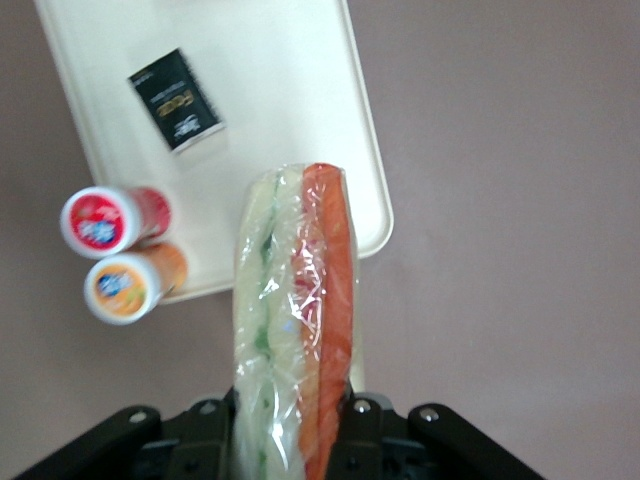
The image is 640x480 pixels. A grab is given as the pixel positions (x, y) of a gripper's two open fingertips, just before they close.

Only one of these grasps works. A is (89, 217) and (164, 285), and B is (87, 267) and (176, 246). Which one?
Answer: B

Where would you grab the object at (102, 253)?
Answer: [[83, 268], [172, 234]]

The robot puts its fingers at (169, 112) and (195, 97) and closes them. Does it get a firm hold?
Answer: No

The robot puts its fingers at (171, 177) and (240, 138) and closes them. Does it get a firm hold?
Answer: No

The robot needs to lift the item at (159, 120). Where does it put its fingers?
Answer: [[148, 125], [217, 84]]

